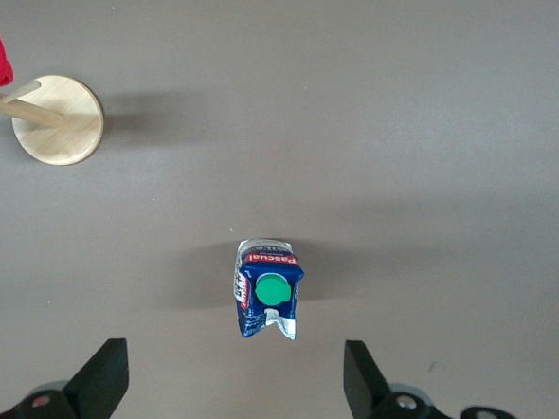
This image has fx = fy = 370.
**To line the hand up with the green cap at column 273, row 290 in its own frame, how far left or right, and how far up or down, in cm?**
right: 2.5 cm and down: 2.4 cm

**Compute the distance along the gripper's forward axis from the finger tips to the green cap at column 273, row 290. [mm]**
around 206 mm

